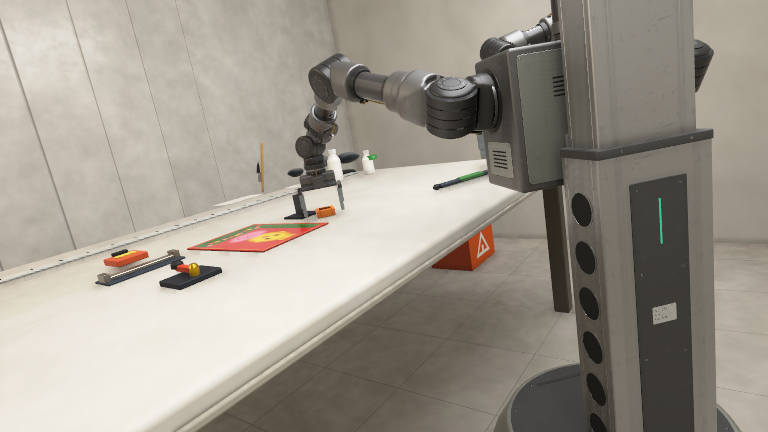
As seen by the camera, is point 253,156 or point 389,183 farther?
point 253,156

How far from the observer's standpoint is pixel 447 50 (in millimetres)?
3218

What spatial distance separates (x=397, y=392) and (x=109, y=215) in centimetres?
181.3

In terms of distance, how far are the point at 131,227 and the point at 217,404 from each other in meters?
2.279

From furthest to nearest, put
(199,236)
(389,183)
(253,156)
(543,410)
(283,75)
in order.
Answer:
(283,75)
(253,156)
(389,183)
(199,236)
(543,410)

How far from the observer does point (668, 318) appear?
2.600ft

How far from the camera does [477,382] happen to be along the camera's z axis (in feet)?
5.495

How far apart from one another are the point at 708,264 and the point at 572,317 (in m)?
1.325

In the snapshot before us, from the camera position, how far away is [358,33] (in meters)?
3.625

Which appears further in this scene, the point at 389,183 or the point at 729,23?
the point at 729,23

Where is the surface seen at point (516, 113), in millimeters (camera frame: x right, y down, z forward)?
(245, -189, 821)

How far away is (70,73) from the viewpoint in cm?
225.9

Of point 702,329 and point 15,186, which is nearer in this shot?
point 702,329

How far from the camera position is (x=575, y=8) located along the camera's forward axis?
72.1 cm

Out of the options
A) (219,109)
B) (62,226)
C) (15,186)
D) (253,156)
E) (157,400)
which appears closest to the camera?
(157,400)

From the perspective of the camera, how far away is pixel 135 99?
2.508 m

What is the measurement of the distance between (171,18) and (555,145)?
8.711 feet

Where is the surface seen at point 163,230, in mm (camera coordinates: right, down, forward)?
(-842, 55, 1698)

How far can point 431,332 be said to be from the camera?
2117 mm

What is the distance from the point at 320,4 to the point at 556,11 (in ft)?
10.540

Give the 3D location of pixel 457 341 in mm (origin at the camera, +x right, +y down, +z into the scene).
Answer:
(330, 563, 1994)

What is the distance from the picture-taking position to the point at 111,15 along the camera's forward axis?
2.413 m

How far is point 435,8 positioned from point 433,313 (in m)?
2.179
